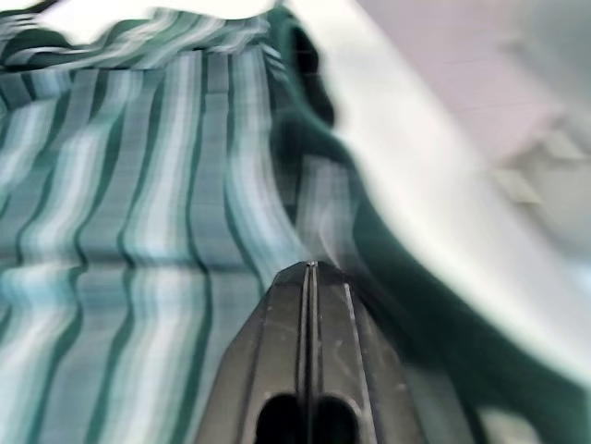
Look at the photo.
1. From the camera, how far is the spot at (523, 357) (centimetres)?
6.4cm
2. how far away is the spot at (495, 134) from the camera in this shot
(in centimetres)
15.7cm
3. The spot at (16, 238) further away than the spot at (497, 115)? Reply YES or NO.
NO
